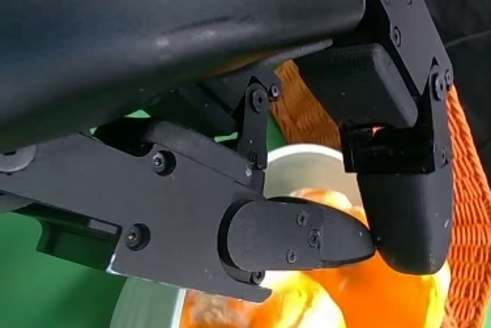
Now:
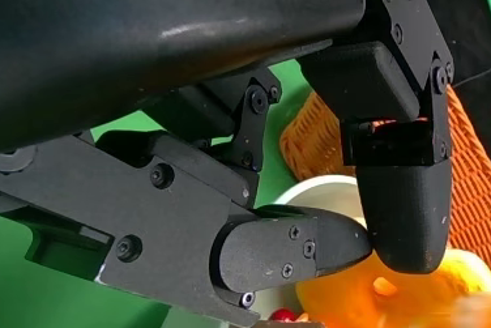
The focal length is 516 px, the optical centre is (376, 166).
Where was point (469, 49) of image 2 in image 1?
[474, 6]
